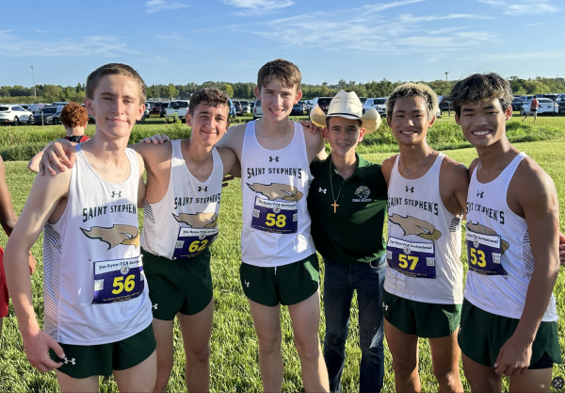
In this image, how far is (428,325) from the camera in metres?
2.79

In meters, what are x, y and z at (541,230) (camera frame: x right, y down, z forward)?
(1.32, 0.17, 2.16)

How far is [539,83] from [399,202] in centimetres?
7913

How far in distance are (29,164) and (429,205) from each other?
412cm

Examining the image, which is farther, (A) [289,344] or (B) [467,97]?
(A) [289,344]

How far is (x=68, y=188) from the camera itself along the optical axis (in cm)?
216

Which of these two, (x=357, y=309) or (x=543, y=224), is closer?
(x=543, y=224)

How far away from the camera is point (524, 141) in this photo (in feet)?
62.4

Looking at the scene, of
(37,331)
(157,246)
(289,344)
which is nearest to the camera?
(37,331)

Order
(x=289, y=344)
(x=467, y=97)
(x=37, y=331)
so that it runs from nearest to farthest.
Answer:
1. (x=37, y=331)
2. (x=467, y=97)
3. (x=289, y=344)

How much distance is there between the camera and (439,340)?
2818mm

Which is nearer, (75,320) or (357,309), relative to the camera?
(75,320)

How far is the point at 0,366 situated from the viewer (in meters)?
3.56

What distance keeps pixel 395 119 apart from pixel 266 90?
3.12 feet

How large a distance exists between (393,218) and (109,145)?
1865mm

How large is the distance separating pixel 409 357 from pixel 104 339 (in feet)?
6.45

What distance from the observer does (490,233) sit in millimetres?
2363

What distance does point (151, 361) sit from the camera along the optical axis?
2.38m

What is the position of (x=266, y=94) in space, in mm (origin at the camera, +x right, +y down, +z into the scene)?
(-114, -749, 3137)

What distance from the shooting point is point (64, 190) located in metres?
2.14

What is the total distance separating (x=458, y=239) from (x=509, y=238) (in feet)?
1.86

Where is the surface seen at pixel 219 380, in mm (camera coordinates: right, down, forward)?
(-497, 1458, 3383)

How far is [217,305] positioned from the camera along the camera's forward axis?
4629 mm
